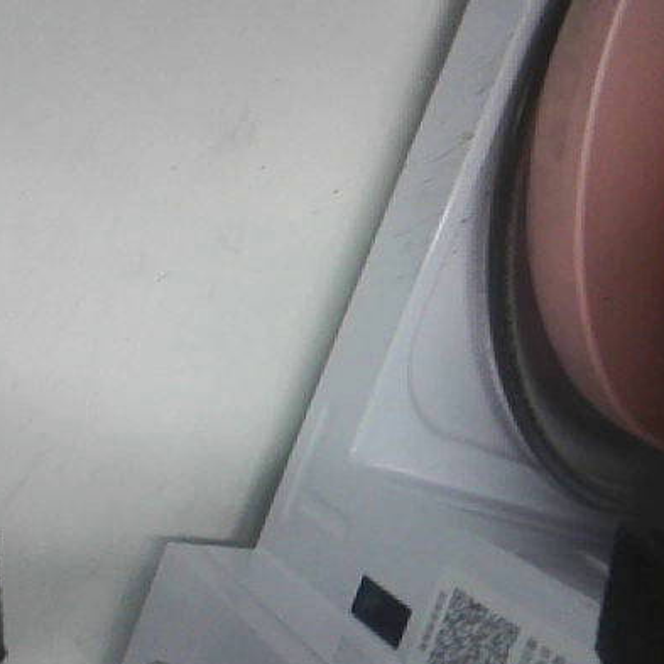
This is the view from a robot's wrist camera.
> Would going 0.34 m forward take the gripper's fingertips beyond the plate @ x=609, y=255?
Yes
> Does the plate @ x=609, y=255 need to be pushed right or left to be horizontally centred in the photo?
Left
